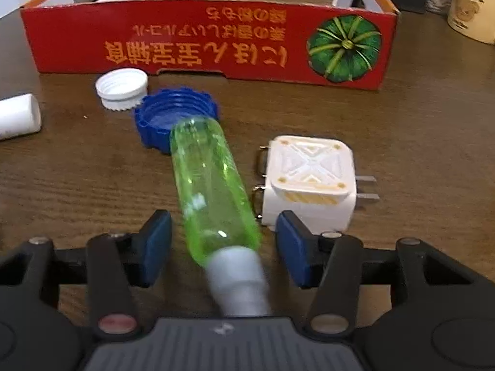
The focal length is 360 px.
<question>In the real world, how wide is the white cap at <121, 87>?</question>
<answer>approx. 3.9 cm</answer>
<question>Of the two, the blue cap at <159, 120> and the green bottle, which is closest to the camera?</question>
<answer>the green bottle</answer>
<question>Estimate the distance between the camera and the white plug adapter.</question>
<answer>approx. 15.8 cm</answer>
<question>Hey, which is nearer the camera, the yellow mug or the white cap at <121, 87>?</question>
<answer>the white cap</answer>
